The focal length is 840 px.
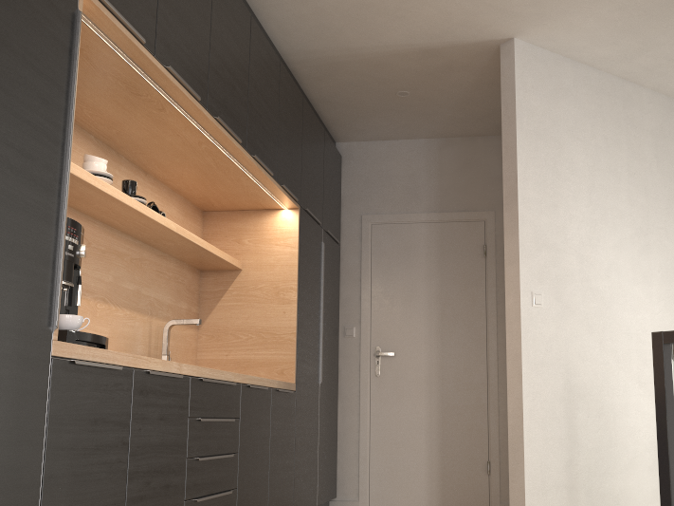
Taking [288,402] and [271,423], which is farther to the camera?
[288,402]

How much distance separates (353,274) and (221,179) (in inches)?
75.2

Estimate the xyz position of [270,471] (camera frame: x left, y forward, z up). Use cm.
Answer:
(34, 428, -111)

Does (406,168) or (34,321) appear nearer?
(34,321)

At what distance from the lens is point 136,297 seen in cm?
419

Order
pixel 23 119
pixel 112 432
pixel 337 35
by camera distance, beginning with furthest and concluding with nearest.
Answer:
pixel 337 35 → pixel 112 432 → pixel 23 119

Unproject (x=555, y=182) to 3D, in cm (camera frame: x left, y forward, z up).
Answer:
(-120, 457, 39)

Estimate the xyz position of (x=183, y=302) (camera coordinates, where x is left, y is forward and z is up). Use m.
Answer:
(0.86, 4.77, -0.28)

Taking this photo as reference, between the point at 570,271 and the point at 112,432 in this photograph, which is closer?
the point at 112,432

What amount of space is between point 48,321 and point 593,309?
125 inches

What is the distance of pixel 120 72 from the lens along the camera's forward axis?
311cm

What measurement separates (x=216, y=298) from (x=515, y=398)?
1.85 meters

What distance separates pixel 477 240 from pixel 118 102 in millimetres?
3241

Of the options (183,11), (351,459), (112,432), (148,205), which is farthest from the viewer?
(351,459)

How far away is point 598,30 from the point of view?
14.6ft

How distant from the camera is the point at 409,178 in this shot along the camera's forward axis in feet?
20.3

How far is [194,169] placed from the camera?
427 centimetres

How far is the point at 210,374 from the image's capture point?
349 cm

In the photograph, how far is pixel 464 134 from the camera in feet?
20.0

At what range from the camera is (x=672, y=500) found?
319 centimetres

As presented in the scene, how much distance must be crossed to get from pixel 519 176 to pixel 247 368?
1886 millimetres

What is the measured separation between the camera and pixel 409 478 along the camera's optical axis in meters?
5.76

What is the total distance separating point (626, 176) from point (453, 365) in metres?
1.79
